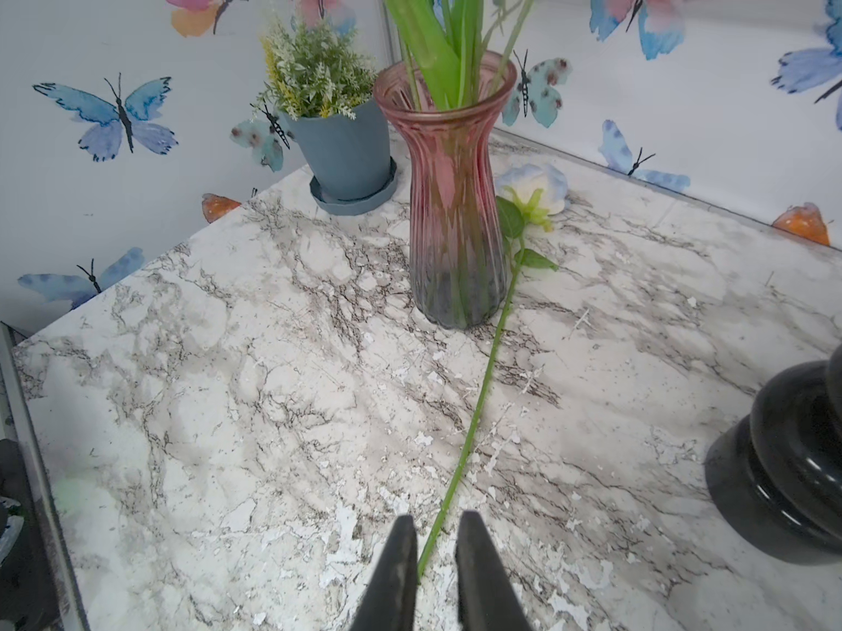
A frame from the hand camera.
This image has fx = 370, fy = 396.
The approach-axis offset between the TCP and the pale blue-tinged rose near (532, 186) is 0.40 meters.
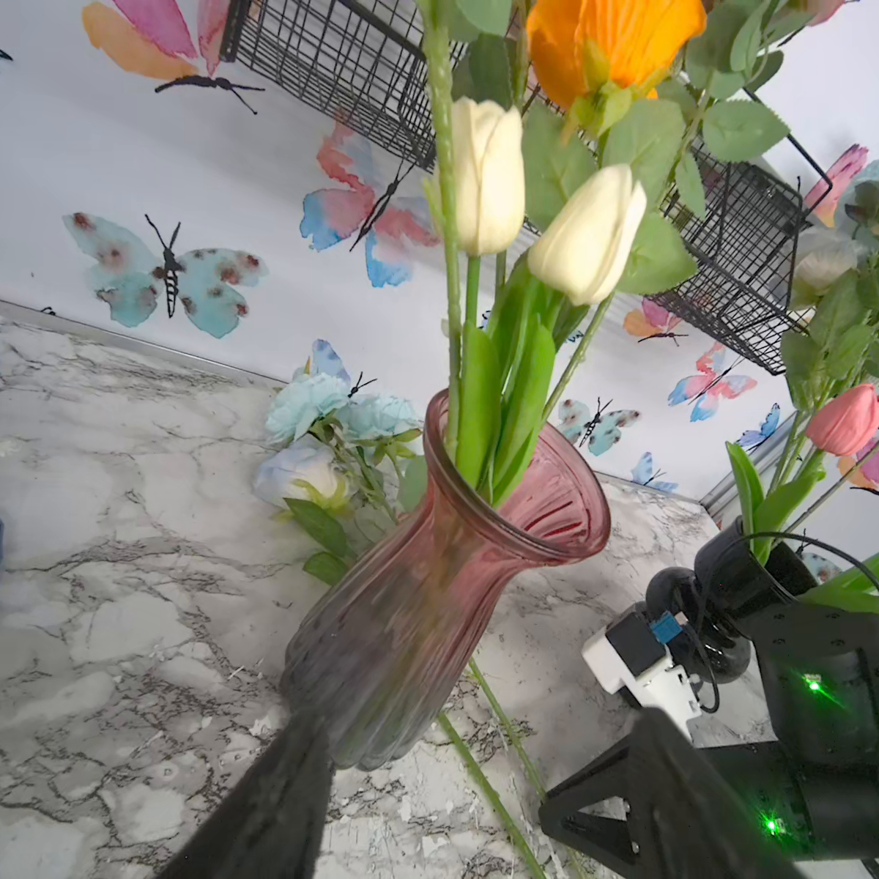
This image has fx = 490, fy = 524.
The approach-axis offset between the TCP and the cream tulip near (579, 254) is 0.12 meters.
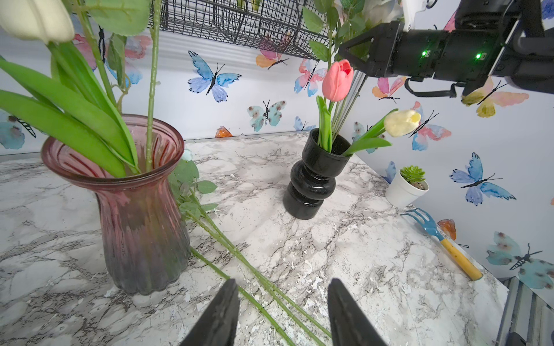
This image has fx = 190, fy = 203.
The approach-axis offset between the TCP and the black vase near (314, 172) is 0.29 meters.
